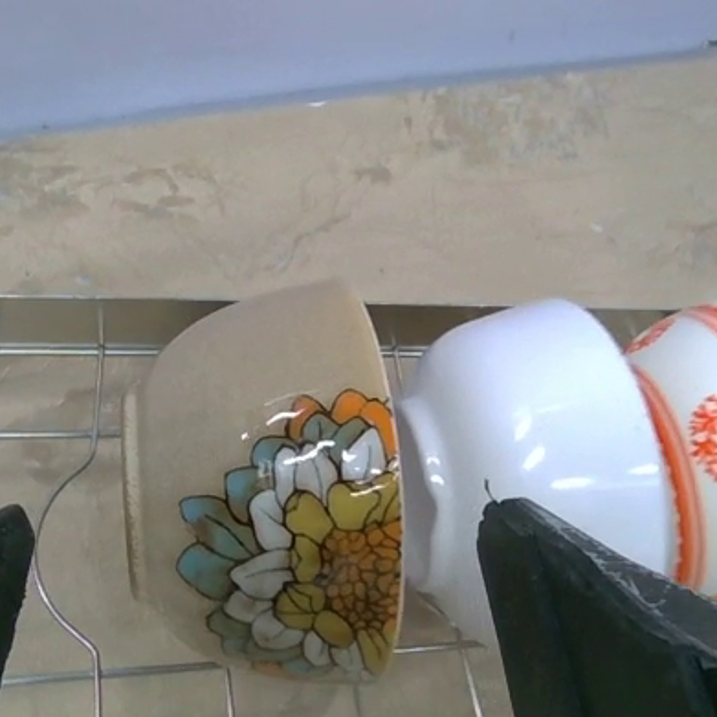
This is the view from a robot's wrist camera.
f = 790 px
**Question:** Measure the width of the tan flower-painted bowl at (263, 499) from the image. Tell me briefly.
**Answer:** 2.4 in wide.

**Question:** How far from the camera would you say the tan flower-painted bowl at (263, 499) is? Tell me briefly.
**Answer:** Maybe 6.5 in.

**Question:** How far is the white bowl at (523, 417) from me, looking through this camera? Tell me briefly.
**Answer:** Close to 8.0 in.

